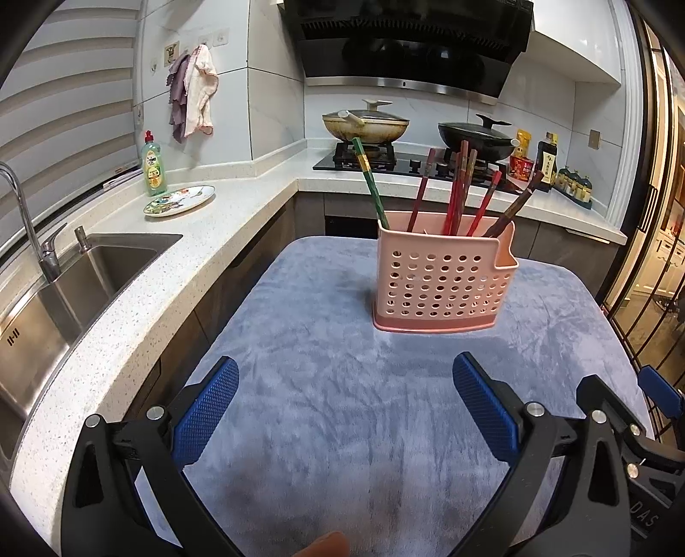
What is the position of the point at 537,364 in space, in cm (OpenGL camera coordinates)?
(26.3, -11.7, -27.3)

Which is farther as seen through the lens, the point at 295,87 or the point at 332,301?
the point at 295,87

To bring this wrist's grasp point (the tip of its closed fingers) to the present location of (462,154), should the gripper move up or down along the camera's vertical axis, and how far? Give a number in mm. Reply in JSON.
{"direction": "up", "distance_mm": 181}

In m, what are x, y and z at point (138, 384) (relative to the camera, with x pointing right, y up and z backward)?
(-0.233, -0.120, -0.213)

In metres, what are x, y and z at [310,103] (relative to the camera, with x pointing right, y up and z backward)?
(-0.161, 0.844, -1.066)

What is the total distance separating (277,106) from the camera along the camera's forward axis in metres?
0.792

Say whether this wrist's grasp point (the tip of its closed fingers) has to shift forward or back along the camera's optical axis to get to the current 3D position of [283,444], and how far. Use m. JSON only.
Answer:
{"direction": "forward", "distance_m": 0.087}

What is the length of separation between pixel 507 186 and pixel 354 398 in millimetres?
887

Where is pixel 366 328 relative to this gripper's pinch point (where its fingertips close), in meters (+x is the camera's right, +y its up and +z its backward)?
(0.031, -0.032, -0.217)

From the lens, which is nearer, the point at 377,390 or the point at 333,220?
the point at 377,390

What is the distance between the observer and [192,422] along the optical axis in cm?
6.7

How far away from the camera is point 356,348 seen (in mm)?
321

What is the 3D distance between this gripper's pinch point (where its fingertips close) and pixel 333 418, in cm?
15.8

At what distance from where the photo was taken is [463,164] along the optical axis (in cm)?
27.0

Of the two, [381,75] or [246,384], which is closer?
[246,384]

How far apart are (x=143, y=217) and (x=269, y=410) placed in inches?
23.35

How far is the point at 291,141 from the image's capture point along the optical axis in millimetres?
1011

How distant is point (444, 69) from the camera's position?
0.795m

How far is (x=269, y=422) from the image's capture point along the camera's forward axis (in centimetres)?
23.6

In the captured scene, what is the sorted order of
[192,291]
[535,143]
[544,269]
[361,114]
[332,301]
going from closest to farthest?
[192,291] → [332,301] → [544,269] → [361,114] → [535,143]

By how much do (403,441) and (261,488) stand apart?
14.5 cm

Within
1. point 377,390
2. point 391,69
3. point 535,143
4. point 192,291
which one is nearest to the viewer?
point 377,390

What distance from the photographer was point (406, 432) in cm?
22.7

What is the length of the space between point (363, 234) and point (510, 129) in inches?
38.96

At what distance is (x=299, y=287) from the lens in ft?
1.379

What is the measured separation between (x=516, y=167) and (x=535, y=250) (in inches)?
18.70

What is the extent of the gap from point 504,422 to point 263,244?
1.896ft
